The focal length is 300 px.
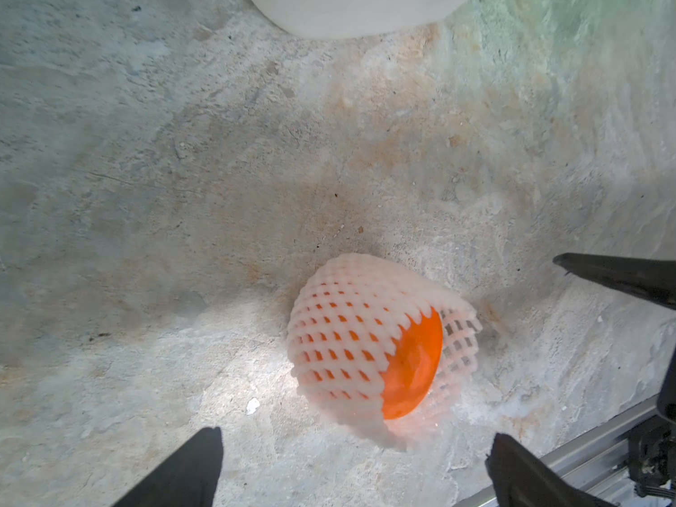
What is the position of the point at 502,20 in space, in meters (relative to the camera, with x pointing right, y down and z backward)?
(0.111, -0.146, -0.200)

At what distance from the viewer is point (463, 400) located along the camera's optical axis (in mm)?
215

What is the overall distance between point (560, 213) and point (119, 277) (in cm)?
29.4

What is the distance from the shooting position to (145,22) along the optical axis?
145 millimetres

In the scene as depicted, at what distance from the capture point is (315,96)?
169 mm

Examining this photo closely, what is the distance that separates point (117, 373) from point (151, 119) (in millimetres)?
115

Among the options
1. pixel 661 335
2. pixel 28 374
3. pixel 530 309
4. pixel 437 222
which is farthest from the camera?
pixel 661 335

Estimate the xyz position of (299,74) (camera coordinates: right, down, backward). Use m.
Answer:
(-0.019, -0.089, -0.166)

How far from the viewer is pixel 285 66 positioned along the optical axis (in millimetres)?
164

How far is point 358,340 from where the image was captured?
0.12 meters

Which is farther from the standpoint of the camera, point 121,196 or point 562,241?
point 562,241

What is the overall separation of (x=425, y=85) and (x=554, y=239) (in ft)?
0.50

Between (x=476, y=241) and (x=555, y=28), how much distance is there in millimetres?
157

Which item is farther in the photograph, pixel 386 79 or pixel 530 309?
pixel 530 309

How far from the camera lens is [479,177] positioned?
205mm

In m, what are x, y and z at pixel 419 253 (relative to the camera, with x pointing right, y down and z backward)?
(0.054, 0.001, -0.196)

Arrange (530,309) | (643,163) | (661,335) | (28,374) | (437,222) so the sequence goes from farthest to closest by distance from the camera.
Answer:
(661,335)
(643,163)
(530,309)
(437,222)
(28,374)

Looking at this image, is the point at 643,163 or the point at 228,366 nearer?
the point at 228,366

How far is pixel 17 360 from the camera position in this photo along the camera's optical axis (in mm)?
142

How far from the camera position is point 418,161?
19.1cm

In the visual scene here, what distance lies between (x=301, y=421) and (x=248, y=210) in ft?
0.39

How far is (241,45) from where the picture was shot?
15.7 centimetres

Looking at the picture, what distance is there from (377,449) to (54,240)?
8.12 inches
